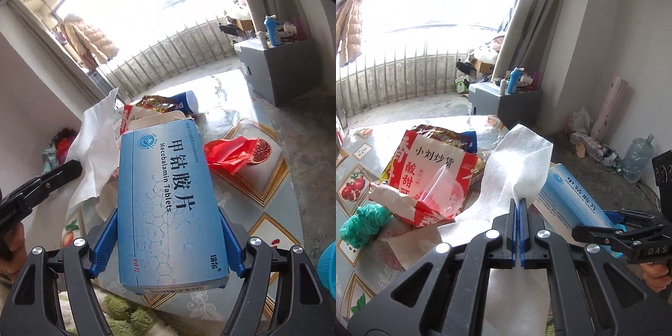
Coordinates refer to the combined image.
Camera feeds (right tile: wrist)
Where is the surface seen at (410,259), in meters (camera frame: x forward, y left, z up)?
(0.180, 0.145, -0.137)

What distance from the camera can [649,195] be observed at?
1.050 m

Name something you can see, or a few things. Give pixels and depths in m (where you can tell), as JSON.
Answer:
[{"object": "red-and-white snack bag", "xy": [426, 176], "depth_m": 0.273}, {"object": "white paper napkin", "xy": [517, 165], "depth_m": 0.138}, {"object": "clear plastic cup", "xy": [445, 193]}, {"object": "green plastic wad", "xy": [362, 222]}, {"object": "grey cabinet", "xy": [502, 102], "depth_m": 1.028}]

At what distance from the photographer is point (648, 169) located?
112.6cm

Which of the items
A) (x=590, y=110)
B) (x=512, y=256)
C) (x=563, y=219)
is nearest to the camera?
(x=512, y=256)

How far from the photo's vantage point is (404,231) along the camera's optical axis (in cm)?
22.3

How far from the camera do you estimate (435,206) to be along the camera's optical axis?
0.212 metres

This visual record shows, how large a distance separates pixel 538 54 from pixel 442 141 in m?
1.474

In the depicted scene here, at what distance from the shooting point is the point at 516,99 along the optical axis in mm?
1112

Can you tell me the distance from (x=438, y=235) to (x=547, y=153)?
0.207 m

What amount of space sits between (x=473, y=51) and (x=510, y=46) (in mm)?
513

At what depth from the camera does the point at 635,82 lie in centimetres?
98.3

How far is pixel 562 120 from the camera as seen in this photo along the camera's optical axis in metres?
1.490

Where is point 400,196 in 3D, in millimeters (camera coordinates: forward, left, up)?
(175, 138, -37)

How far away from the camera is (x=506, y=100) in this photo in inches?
40.77

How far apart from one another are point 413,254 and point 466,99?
2014mm

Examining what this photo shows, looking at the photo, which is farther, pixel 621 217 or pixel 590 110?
pixel 590 110

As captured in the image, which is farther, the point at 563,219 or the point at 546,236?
the point at 563,219
